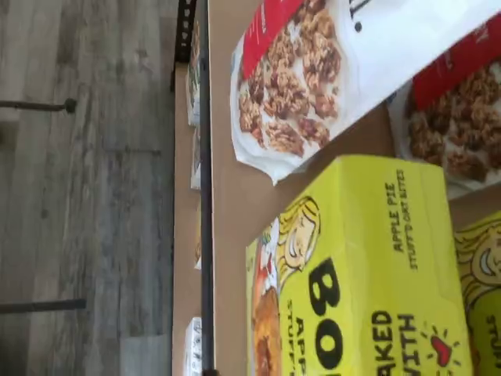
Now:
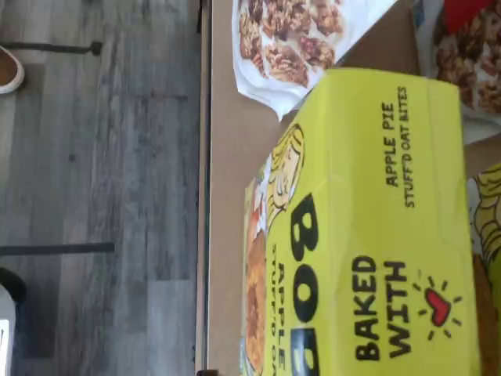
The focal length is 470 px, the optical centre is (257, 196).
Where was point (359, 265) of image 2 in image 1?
[377, 318]
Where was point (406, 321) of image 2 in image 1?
[418, 364]
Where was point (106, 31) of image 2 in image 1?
[80, 89]
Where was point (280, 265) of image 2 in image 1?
[298, 319]
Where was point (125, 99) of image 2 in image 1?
[99, 154]
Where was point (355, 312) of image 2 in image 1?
[377, 358]
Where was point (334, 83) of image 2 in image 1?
[346, 167]
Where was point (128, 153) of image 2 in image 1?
[102, 208]
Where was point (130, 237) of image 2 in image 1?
[103, 293]
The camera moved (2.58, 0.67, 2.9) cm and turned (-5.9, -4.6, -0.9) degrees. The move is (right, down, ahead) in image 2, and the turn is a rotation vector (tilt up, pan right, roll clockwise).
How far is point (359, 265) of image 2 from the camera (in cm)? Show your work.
Same point in image 1: (377, 318)
Lens distortion: small
Corrected for the turn = (377, 318) rotated by (5.9, 4.6, 0.9) degrees = (413, 272)
Shift in x = 413 - 359 = 54 px
Pixels from centre = 413 - 257 = 156 px
Depth = (focal length * move right - pixels from centre * move ahead) / shift = (470 * 2.58 - 156 * 2.9) / 54 = (1212.6 - 452.4) / 54 = 760.2 / 54 = 14.1 cm
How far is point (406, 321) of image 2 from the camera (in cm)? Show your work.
Same point in image 1: (418, 364)
Lens distortion: small
Corrected for the turn = (418, 364) rotated by (5.9, 4.6, 0.9) degrees = (453, 318)
Shift in x = 453 - 406 = 47 px
Pixels from centre = 453 - 257 = 196 px
Depth = (focal length * move right - pixels from centre * move ahead) / shift = (470 * 2.58 - 196 * 2.9) / 47 = (1212.6 - 568.4) / 47 = 644.2 / 47 = 13.7 cm
